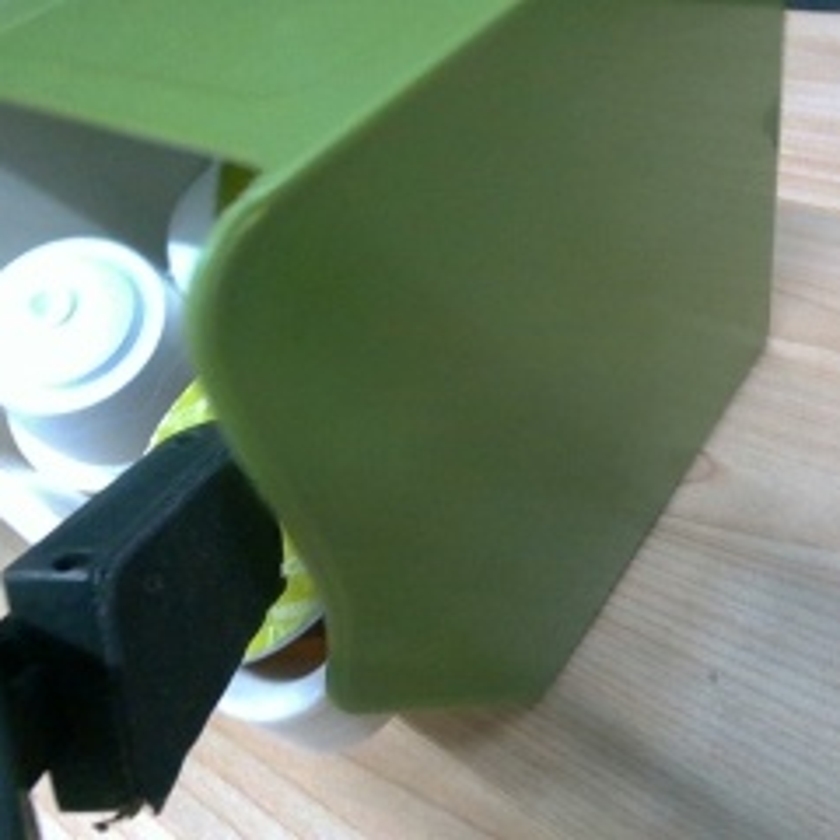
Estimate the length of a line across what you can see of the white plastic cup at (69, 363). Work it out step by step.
True size ≈ 4.0 cm
Edges: (11, 422), (160, 273)
Size in pixels = √((160 - 11)² + (422 - 273)²) = 211 px
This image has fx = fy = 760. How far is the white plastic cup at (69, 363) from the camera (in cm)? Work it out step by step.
Depth = focal length × true size / size in pixels = 760 × 4.0 / 211 = 14.4 cm
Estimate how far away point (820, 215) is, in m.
0.246
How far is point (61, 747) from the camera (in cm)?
6.1
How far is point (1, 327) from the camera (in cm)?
14.0
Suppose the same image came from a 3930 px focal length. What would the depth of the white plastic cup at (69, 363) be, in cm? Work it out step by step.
Depth = focal length × true size / size in pixels = 3930 × 4.0 / 211 = 74.5 cm
